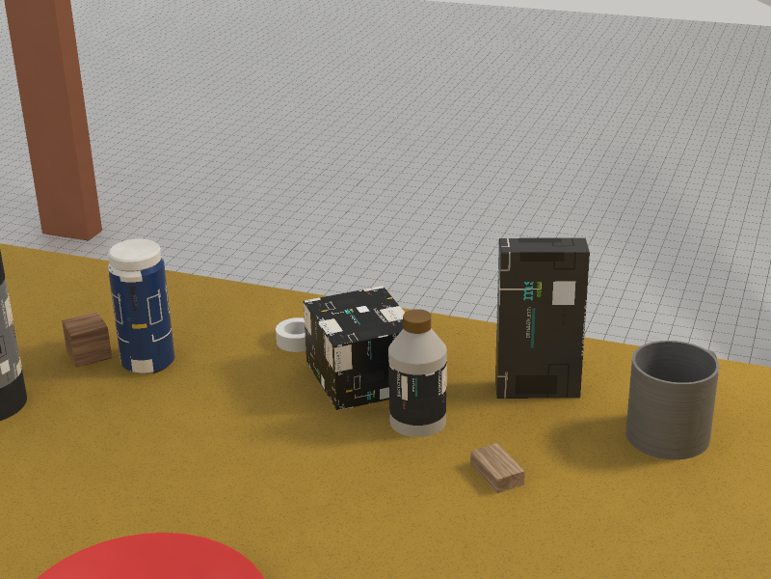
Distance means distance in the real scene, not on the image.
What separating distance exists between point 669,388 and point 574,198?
2563 mm

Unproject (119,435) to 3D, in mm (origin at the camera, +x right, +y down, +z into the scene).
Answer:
(-288, 159, 1323)

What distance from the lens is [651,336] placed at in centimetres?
298.3

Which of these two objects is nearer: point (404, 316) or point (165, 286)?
point (404, 316)

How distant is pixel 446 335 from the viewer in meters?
1.505

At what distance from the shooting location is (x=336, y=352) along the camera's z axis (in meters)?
1.324

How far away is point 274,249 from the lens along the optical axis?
11.356 feet

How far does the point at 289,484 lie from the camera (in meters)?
1.239

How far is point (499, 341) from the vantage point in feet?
4.397

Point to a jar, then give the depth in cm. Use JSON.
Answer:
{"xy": [141, 306], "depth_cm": 138.8}

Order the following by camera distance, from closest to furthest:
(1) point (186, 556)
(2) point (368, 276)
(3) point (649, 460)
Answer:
(1) point (186, 556)
(3) point (649, 460)
(2) point (368, 276)

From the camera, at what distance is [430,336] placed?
50.27 inches

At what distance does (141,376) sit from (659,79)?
3714mm

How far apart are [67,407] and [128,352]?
3.74 inches

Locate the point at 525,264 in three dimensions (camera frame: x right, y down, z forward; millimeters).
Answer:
(149, -26, 1296)

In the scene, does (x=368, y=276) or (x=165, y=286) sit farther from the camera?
(x=368, y=276)

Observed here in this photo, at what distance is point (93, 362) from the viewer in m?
1.460

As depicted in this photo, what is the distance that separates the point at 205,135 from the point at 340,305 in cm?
300.8
